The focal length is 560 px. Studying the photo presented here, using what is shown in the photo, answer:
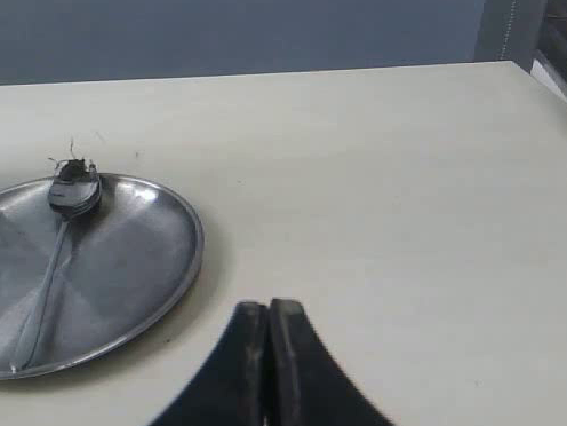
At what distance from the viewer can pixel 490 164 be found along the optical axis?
50.6 cm

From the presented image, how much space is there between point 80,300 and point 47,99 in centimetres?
33.5

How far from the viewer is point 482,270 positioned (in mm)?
398

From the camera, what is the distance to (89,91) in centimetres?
63.4

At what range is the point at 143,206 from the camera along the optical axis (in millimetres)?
442

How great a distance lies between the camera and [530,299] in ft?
1.235

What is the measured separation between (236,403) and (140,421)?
0.252 metres

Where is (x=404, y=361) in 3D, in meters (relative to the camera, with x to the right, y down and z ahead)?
(0.071, 0.087, 0.337)

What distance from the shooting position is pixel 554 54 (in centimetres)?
59.8

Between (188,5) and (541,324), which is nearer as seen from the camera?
(541,324)

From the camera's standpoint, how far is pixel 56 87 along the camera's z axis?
0.643 meters

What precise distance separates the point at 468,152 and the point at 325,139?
0.132m

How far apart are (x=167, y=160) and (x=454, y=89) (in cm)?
33.0

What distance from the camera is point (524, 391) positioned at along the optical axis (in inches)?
12.66

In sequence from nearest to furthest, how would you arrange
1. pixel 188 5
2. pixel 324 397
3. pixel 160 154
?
pixel 324 397
pixel 160 154
pixel 188 5

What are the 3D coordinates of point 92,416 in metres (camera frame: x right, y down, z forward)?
(-0.103, 0.109, 0.308)

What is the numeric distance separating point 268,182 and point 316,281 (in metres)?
0.126

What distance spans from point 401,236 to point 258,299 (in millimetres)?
124

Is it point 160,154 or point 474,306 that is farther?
point 160,154

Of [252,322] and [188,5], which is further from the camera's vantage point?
[188,5]

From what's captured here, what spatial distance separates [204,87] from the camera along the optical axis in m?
0.640

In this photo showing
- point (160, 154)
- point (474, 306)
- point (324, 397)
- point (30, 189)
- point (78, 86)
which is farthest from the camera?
point (78, 86)

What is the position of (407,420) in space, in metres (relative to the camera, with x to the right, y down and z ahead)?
(0.066, 0.110, 0.307)
